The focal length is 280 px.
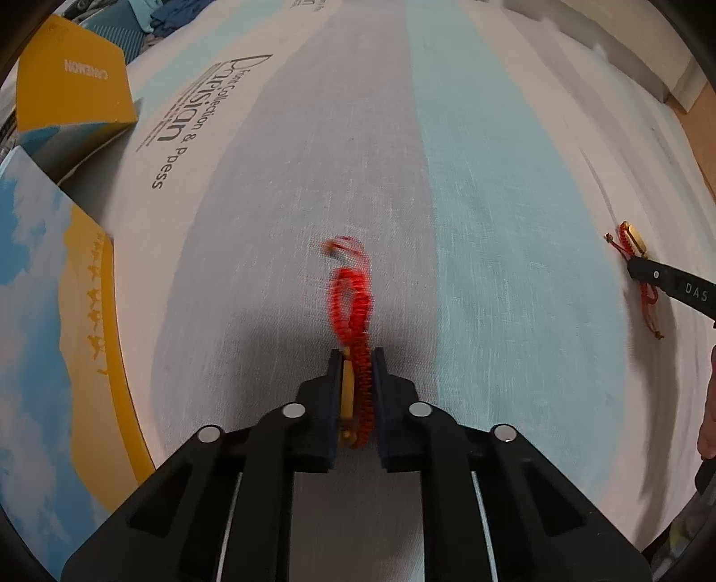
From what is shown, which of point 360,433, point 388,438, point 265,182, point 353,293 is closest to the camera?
point 388,438

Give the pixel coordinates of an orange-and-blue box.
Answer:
(72,85)

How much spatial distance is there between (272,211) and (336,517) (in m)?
0.169

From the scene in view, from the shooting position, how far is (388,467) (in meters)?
0.067

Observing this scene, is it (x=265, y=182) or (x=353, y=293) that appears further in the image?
(x=265, y=182)

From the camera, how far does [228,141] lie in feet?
0.579

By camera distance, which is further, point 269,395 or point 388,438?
point 269,395

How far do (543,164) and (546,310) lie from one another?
0.466 ft

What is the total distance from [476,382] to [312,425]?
0.087 metres

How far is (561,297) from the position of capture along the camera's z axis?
0.451ft

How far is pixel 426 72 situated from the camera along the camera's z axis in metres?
0.228

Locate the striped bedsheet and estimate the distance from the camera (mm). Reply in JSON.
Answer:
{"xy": [492, 178], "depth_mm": 167}

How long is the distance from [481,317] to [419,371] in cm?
4.4

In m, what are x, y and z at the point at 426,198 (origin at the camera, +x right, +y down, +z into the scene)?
(0.043, -0.059, 0.158)

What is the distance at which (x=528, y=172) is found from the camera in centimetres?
17.3

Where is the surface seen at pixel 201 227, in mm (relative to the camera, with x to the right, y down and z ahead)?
(-95, -41, 147)

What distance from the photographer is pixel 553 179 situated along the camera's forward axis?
0.174 metres

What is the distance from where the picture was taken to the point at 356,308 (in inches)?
4.96

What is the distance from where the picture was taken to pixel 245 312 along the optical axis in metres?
0.131
